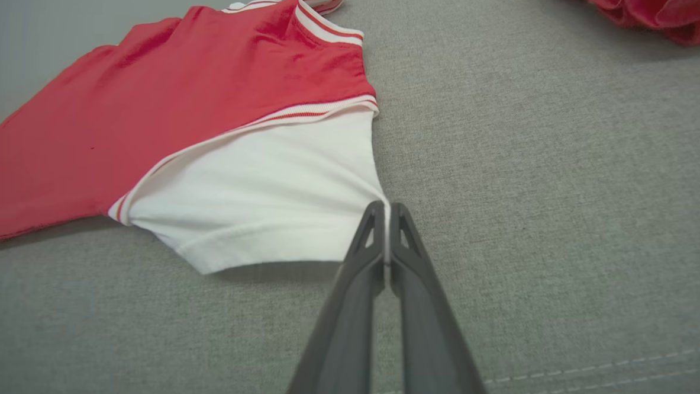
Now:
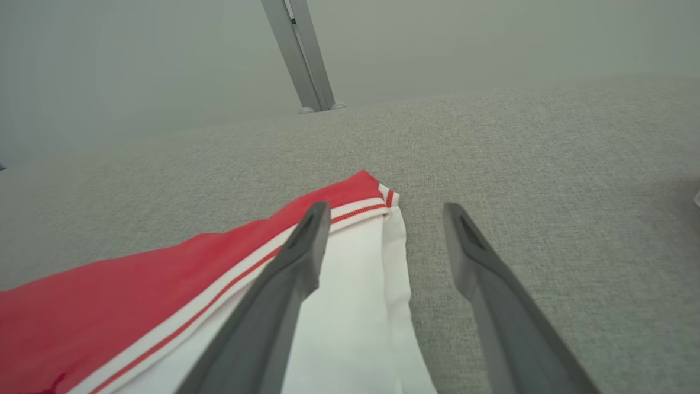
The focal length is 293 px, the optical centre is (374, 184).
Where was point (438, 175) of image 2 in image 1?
[376, 4]
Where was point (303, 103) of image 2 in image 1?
hidden
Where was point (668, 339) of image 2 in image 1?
[495, 35]
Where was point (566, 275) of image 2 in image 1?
[445, 25]
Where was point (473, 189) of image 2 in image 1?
[398, 5]
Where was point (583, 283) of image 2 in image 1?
[454, 26]
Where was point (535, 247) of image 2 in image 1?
[431, 19]
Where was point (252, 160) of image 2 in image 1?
hidden
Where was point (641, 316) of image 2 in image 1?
[482, 31]
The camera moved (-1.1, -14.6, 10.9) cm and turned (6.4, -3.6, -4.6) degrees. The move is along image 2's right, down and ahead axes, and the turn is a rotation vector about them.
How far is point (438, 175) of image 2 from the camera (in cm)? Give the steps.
In image 1: (376, 4)
Lens distortion: small
With the camera's turn undone = (376, 4) rotated by (-6.4, 3.6, 4.6) degrees = (406, 47)
Parallax in y = 47 − 175 = -128 px
Pixels from centre = 47 − 184 = -137 px
Depth = (focal length × move down − pixels from centre × move ahead) ÷ parallax = (293 × (-14.6) − (-137) × 10.9) ÷ (-128) = (-4277.8 − (-1493.3)) ÷ (-128) = -2784.5 ÷ (-128) = 21.8 cm
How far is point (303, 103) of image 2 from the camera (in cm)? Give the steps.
In image 1: hidden, so can't triangulate
Depth ≈ 65.3 cm
